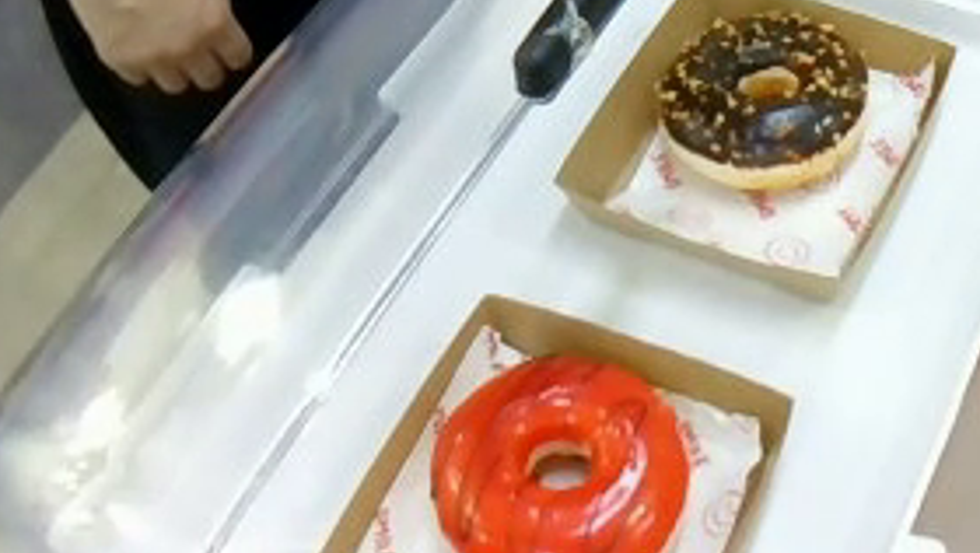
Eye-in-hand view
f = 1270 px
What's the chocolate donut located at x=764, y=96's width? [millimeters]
90 mm
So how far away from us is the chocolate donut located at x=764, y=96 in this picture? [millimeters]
552 mm
